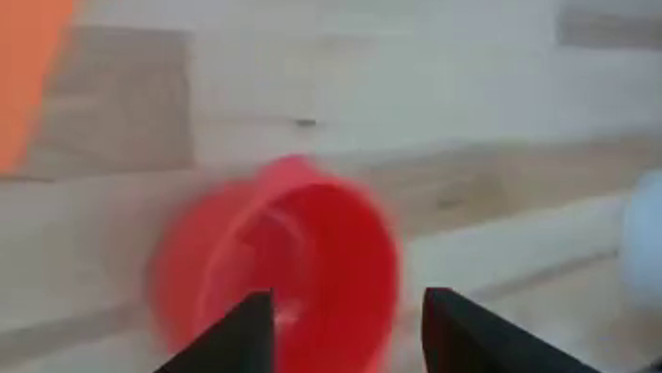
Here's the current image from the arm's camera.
point (571,16) / the red cup at (276,271) distance: 237 mm
the red cup at (276,271) camera depth: 217 mm
range to point (592,267): 398 mm
range to point (369,126): 265 mm
farther from lens, point (571,16) or point (126,137): point (571,16)
extra depth of point (320,200) over point (548,370): 129 mm
